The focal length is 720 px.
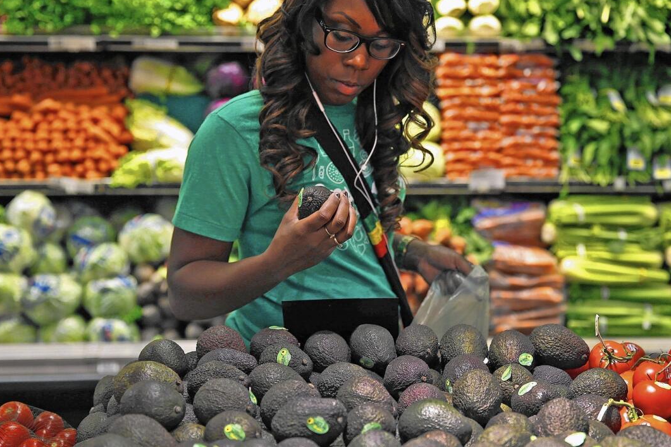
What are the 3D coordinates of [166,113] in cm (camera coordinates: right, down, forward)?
(-96, -62, 404)

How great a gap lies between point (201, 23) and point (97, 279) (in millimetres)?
1458

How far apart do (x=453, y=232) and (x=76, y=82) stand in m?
2.22

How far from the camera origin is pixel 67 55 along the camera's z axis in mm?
4038

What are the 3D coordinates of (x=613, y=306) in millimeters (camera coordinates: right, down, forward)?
(1504, 448, 3914)

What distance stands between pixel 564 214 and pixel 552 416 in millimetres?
2911

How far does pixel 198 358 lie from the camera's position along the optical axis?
4.62 feet

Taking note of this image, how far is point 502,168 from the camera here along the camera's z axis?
3.94 m

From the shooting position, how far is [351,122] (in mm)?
1820

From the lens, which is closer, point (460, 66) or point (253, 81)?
point (253, 81)

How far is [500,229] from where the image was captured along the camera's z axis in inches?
153

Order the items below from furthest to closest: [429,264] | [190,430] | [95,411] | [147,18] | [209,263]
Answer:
[147,18] → [429,264] → [209,263] → [95,411] → [190,430]

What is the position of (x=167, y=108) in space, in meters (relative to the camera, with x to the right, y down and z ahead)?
(-0.96, -0.65, 4.06)

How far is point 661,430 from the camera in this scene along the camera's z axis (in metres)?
1.20

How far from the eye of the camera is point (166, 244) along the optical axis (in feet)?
12.6

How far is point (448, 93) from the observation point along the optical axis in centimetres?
394

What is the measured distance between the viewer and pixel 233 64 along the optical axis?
3940 millimetres

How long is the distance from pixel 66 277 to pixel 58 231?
0.88ft

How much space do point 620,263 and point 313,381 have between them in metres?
3.07

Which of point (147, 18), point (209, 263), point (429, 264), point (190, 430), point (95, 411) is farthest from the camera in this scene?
point (147, 18)

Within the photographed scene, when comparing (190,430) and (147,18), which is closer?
(190,430)

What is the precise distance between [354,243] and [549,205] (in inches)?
98.7

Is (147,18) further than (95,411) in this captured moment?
Yes
